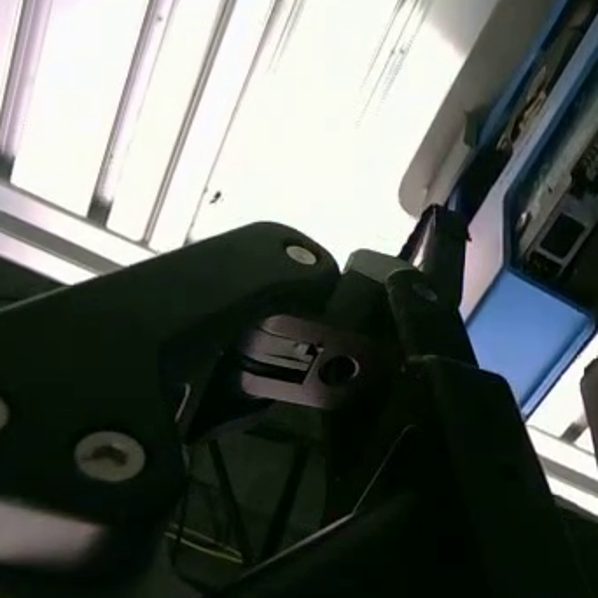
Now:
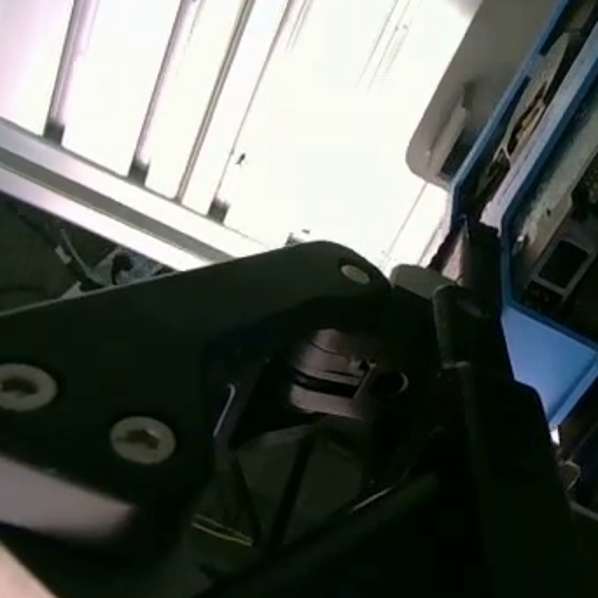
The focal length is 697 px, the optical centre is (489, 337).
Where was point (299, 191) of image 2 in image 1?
hidden
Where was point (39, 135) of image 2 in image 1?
out of view
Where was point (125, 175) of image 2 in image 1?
[84, 216]
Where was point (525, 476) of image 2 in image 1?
on the gripper
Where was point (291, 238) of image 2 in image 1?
hidden
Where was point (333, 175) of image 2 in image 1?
[319, 216]
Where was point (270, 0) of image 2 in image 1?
[246, 20]
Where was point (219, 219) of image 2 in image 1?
hidden
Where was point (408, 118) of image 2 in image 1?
[405, 153]
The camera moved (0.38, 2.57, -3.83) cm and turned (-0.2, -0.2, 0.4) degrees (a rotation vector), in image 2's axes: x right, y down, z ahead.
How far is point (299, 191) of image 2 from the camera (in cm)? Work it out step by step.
Same point in image 1: hidden, so can't triangulate
Depth ≈ 33.7 cm
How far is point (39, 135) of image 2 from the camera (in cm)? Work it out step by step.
Same point in image 1: out of view, so can't triangulate
Depth ≈ 32.0 cm
